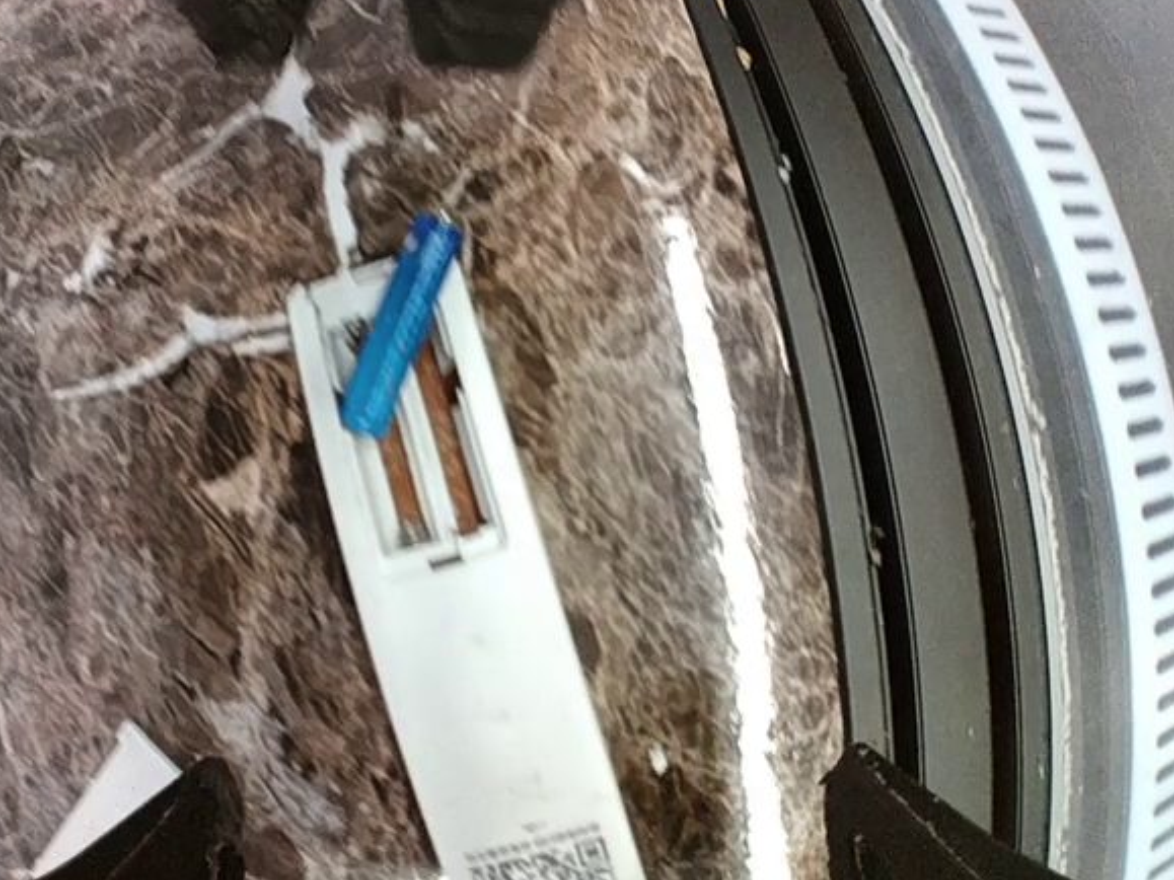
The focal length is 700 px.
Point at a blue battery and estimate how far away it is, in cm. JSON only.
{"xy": [400, 333], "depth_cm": 12.4}
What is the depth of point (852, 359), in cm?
14.6
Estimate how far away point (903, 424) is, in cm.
14.3
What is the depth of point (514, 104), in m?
0.16
